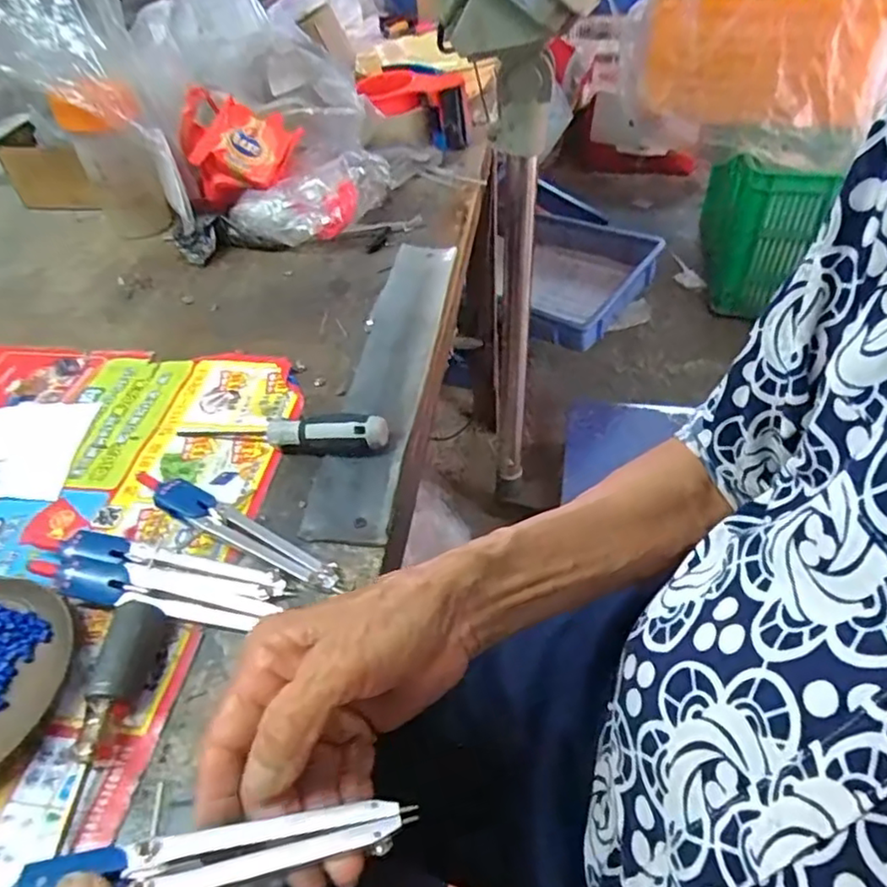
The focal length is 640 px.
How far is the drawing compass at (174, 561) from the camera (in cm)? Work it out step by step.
Edge pixels: (64, 540), (297, 591)
Actual size ≈ 13.3 cm
Size in the image = √((297 − 64)² + (591 − 540)²) = 239 px
Depth = focal length × actual size / size in the image = 640 × 13.3 / 239 = 35.6 cm
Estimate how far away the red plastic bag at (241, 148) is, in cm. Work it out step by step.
Edge pixels: (180, 123), (291, 163)
Actual size ≈ 11.6 cm
Size in the image = √((291 − 180)² + (163 − 123)²) = 118 px
Depth = focal length × actual size / size in the image = 640 × 11.6 / 118 = 62.9 cm
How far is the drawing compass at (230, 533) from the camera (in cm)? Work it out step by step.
Edge pixels: (136, 477), (342, 582)
Actual size ≈ 13.4 cm
Size in the image = √((342 − 136)² + (582 − 477)²) = 231 px
Depth = focal length × actual size / size in the image = 640 × 13.4 / 231 = 37.1 cm
